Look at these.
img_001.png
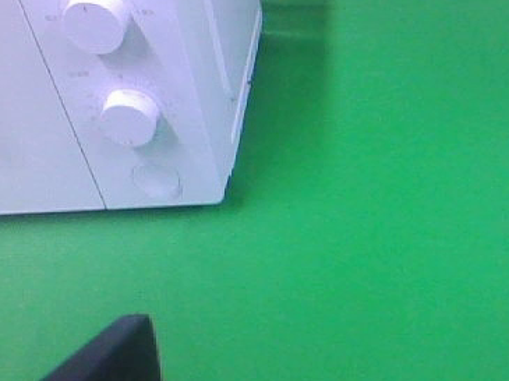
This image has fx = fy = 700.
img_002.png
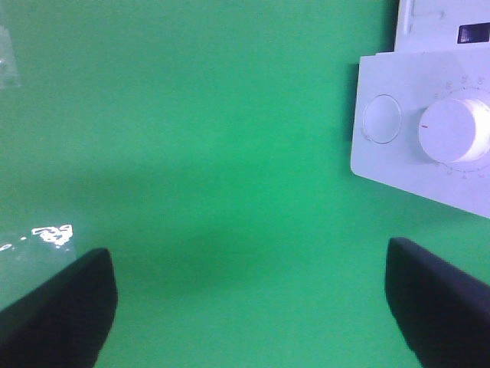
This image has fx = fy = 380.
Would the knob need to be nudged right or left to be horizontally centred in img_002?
left
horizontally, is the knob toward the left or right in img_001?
left
